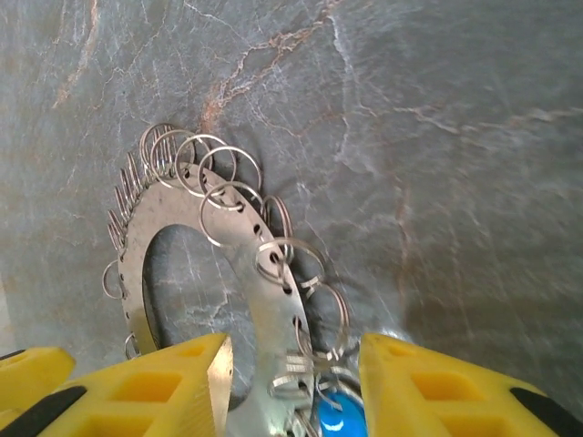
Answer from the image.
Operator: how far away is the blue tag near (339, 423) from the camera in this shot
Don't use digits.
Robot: one hundred eighteen millimetres
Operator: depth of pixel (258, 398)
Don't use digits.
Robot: one hundred forty-eight millimetres
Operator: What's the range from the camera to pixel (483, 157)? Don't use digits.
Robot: seventy-eight millimetres
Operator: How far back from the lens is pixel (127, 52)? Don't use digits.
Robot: one hundred seventy-two millimetres
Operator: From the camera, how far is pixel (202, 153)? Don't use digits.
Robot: one hundred forty-six millimetres
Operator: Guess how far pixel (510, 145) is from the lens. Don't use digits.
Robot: seventy-four millimetres
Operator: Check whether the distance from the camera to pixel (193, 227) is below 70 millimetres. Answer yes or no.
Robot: no
